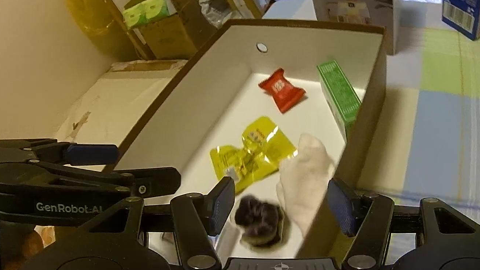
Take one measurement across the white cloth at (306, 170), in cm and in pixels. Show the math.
Physical size ≈ 8.7 cm
Edge pixels: (285, 213), (321, 142)
Size in the image = √((321 - 285)² + (213 - 142)²) = 80 px
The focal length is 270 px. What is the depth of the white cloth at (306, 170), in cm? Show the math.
Distance = focal length × physical size / size in the image = 270 × 8.7 / 80 = 29.4 cm
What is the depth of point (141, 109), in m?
1.009
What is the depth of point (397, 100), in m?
0.370
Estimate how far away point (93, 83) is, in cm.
133.9
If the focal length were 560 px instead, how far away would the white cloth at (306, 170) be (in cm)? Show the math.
Distance = focal length × physical size / size in the image = 560 × 8.7 / 80 = 60.9 cm
